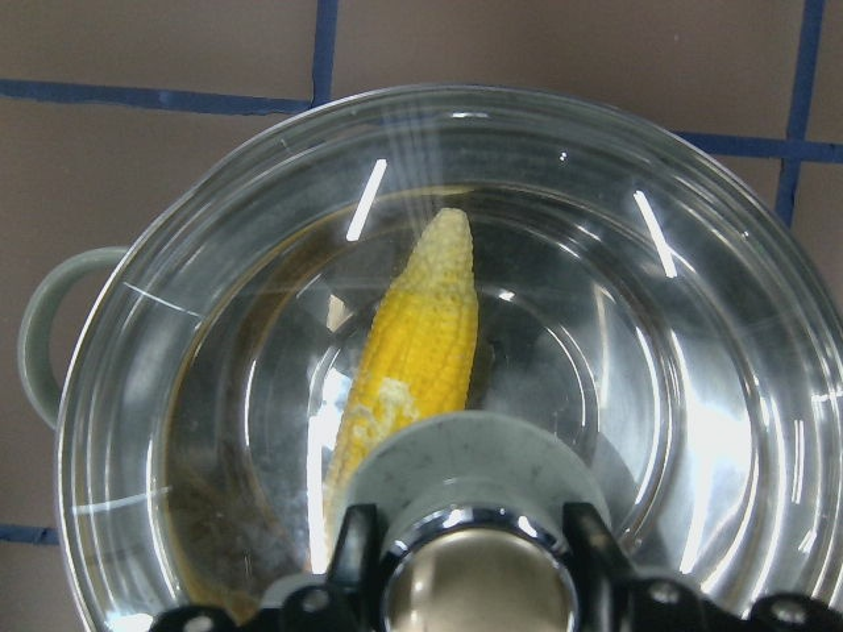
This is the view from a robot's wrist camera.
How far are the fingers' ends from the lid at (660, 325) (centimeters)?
13 centimeters
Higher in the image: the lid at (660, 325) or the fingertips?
the lid at (660, 325)
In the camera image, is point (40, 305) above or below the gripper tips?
above
